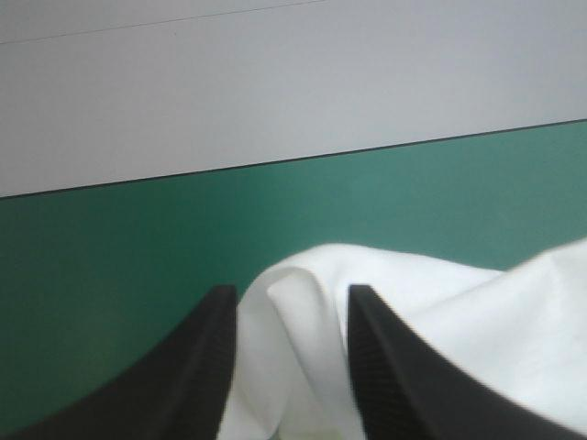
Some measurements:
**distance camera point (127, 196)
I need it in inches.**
11.3 in

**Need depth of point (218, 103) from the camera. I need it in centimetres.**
32.2 cm

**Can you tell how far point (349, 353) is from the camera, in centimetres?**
11.5 cm

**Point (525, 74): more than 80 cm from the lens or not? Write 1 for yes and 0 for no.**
0

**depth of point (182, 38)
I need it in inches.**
14.5 in

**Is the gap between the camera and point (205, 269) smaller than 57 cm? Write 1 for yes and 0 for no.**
1

